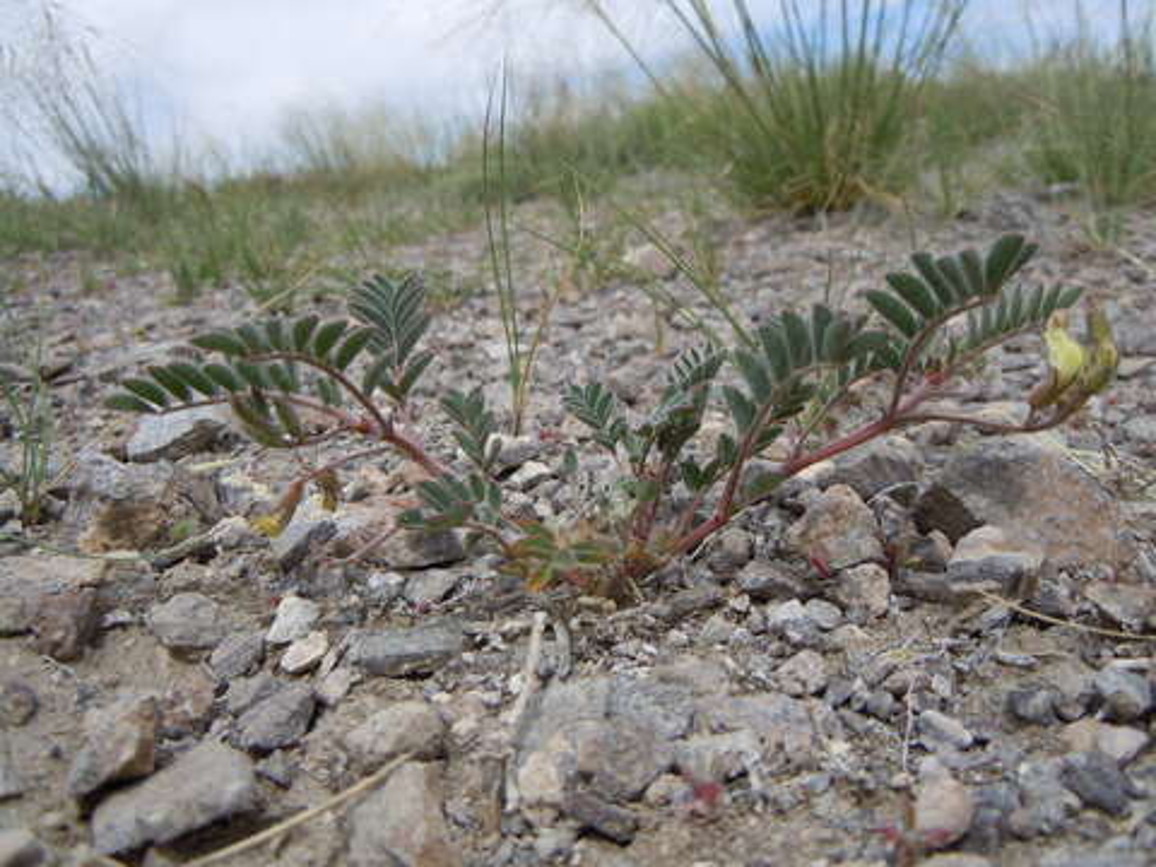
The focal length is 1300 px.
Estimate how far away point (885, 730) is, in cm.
23.5
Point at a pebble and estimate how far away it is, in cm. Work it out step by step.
Location: (398, 735)
Edges: (345, 747), (444, 723)
Size in the image = √((444 - 345)² + (747 - 723)²) = 102 px
Real size ≈ 1.8 cm
Depth = focal length × real size / size in the image = 1300 × 1.8 / 102 = 22.9 cm
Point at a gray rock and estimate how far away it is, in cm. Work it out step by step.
Location: (1027, 499)
Edges: (938, 478), (1123, 523)
Size in the image = √((1123 - 938)² + (523 - 478)²) = 190 px
Real size ≈ 4.2 cm
Depth = focal length × real size / size in the image = 1300 × 4.2 / 190 = 28.7 cm
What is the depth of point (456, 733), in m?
0.242
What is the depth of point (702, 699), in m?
0.243
